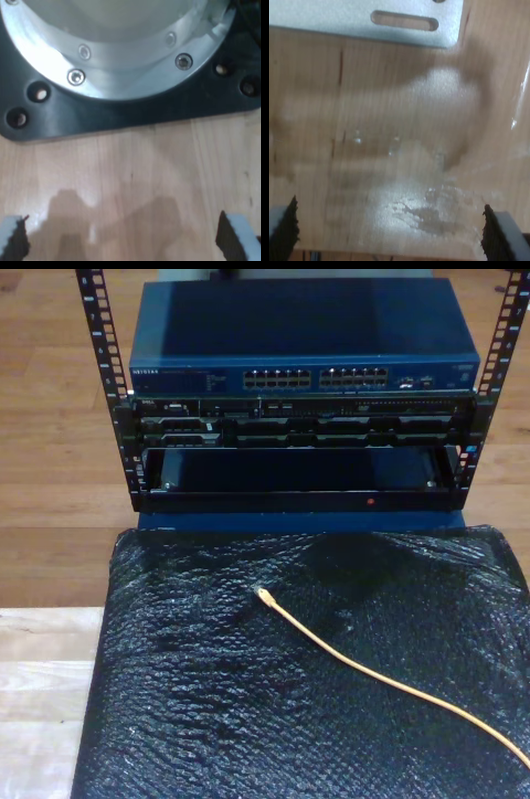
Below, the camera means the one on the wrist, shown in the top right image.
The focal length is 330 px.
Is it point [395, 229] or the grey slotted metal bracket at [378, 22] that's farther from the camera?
That would be point [395, 229].

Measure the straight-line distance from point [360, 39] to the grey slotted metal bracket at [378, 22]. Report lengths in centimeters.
I'd say 1.2 centimeters.

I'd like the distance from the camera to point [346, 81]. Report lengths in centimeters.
About 16.9 centimeters.

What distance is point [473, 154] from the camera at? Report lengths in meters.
It's 0.188 meters away.

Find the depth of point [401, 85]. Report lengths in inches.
Looks like 6.8 inches.

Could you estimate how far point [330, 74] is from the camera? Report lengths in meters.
It's roughly 0.167 meters from the lens.

